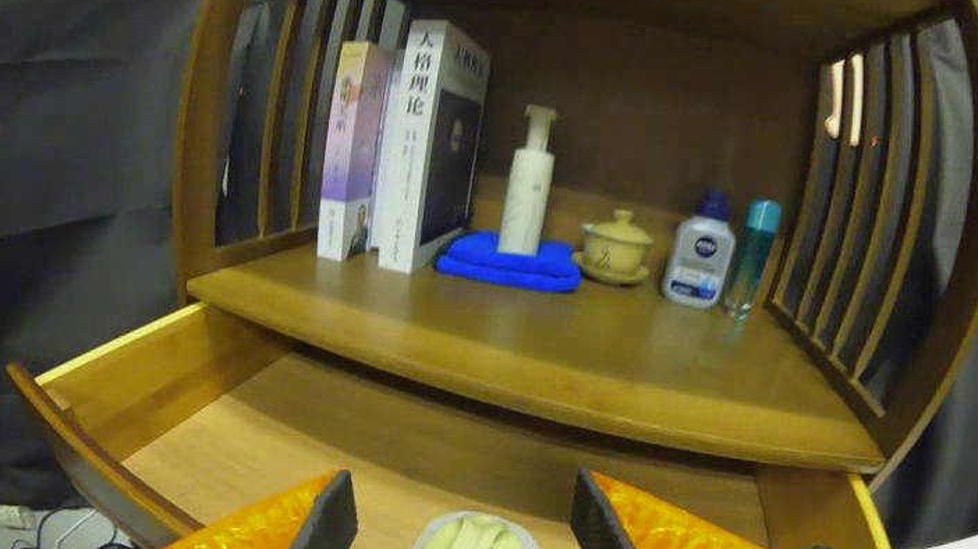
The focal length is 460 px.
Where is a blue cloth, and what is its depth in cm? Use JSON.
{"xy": [509, 265], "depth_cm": 41.8}
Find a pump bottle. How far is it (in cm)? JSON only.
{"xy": [528, 184], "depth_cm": 44.4}
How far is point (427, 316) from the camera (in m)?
0.328
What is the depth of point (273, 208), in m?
0.403
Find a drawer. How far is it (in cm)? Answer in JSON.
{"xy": [245, 435], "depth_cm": 30.8}
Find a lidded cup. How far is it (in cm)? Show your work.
Pixel: (616, 247)
Edges: (582, 242), (650, 251)
Span in the image = sqrt((650 - 582)^2 + (251 - 242)^2) = 69 px
Physical span: about 7.1 cm
Distance from the camera = focal length * physical span / span in the image = 460 * 7.1 / 69 = 47.3 cm
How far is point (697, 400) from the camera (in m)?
0.252
